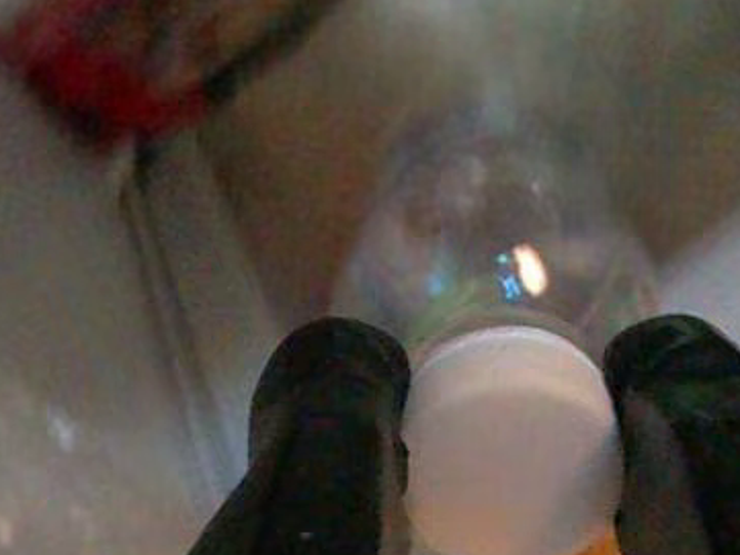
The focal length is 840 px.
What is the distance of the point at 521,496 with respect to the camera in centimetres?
9.1

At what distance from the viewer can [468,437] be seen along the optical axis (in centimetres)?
9.0

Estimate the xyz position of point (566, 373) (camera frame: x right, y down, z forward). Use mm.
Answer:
(22, 11, 92)

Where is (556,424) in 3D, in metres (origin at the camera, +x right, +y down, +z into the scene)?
(0.020, 0.016, 0.089)

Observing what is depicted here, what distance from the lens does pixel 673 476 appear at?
0.238ft

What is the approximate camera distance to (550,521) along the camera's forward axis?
9.2 centimetres

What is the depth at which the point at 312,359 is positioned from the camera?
9.2 centimetres

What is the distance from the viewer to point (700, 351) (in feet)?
0.291

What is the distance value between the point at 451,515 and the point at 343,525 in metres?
0.033

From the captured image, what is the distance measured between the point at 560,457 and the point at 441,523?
16 mm

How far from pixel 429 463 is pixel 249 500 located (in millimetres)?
29

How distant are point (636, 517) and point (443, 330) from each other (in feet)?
0.104

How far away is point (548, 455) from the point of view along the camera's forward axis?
0.090 m

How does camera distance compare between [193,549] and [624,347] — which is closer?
[193,549]

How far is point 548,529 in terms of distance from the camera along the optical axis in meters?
0.093

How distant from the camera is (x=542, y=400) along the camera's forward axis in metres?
0.089

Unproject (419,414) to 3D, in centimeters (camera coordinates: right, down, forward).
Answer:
(0.5, 1.5, 9.1)

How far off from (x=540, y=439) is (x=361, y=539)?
3.3cm
